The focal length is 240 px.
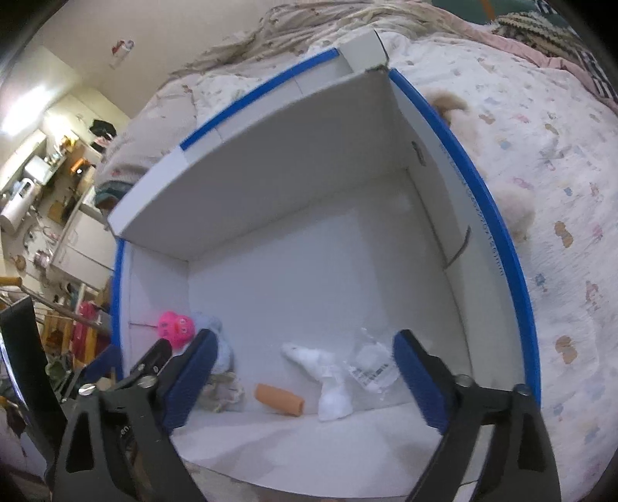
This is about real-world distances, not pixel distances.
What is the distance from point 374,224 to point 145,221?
245 millimetres

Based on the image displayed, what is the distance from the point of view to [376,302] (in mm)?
198

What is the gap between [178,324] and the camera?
0.755 ft

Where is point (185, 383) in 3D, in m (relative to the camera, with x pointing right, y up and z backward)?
(-0.046, -0.043, -0.073)

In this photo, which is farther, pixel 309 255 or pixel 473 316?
pixel 309 255

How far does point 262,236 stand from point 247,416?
204 millimetres

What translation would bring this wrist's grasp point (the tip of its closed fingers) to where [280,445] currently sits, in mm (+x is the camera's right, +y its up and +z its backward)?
(-20, -89, -5)

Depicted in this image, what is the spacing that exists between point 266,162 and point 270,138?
2.5 cm

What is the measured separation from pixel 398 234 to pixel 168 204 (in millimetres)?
227

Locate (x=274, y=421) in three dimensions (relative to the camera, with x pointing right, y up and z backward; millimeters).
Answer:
(-31, -144, -188)

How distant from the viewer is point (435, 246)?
7.26 inches

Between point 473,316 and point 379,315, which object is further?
point 379,315

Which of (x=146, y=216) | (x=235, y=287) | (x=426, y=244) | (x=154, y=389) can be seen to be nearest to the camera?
(x=154, y=389)

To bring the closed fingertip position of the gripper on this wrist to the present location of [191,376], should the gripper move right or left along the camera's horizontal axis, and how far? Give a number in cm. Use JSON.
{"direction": "left", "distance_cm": 4.7}

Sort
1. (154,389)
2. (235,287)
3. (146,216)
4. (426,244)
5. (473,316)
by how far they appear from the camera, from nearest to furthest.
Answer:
(154,389), (473,316), (426,244), (146,216), (235,287)

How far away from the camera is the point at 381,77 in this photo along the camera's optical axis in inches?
4.55

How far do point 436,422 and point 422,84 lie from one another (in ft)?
1.77

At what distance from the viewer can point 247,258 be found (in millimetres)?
276

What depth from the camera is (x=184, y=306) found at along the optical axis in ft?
0.99

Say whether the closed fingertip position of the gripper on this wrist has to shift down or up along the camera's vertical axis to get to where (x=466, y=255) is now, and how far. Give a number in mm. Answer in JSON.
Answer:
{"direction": "up", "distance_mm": 44}

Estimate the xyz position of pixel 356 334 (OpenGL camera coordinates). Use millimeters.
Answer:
(43, -58, -199)

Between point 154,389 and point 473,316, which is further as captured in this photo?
point 473,316

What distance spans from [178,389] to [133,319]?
22.2 centimetres

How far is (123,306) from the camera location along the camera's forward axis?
214 mm

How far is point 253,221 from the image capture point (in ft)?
0.88

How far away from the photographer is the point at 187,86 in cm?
72.4

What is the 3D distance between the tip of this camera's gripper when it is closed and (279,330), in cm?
11.1
